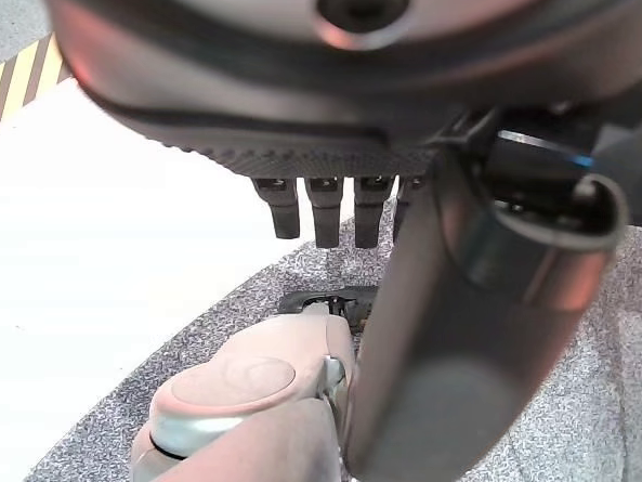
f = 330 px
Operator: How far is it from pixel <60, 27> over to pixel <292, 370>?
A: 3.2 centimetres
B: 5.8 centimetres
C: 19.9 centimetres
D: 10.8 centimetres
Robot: C: 19.9 centimetres
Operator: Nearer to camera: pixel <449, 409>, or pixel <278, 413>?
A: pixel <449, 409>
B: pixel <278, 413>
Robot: A: pixel <449, 409>
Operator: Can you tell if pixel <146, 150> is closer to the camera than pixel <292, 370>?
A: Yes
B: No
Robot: B: No
